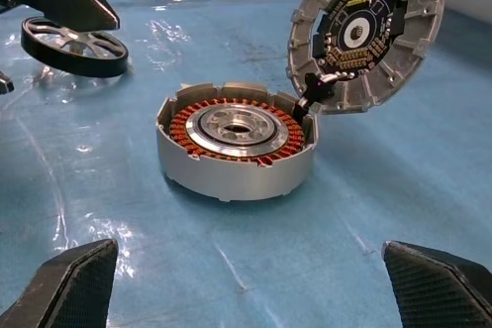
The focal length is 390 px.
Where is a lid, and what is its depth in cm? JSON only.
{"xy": [365, 30], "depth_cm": 21.5}
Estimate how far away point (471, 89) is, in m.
0.353
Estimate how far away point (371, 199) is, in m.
0.230
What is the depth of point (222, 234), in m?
0.203
